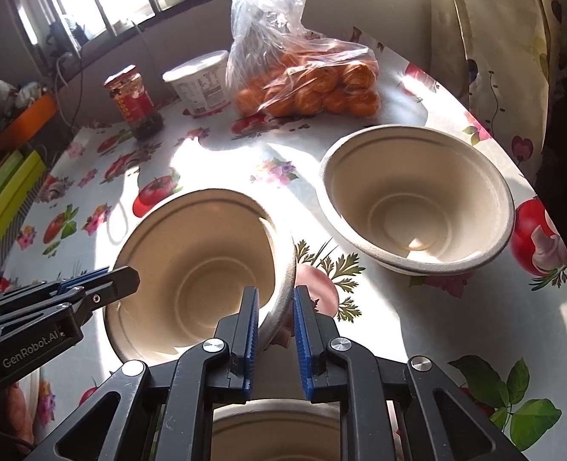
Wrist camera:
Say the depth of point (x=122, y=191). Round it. Around 31cm
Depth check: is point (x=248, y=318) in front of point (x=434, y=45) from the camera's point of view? Yes
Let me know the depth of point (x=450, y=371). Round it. Around 12cm
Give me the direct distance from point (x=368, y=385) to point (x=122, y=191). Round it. Around 37cm
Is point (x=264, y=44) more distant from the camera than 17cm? Yes
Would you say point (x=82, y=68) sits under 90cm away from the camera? Yes
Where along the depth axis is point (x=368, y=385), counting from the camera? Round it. Around 6cm
